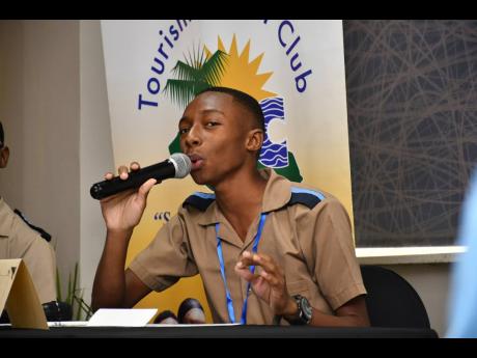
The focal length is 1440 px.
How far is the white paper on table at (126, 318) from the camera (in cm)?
262.6
